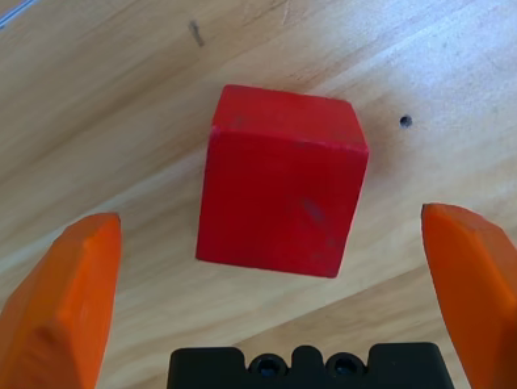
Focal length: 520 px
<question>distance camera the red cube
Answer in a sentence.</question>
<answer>It's 0.130 meters away.</answer>
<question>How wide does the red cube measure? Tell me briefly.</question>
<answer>About 0.039 meters across.</answer>
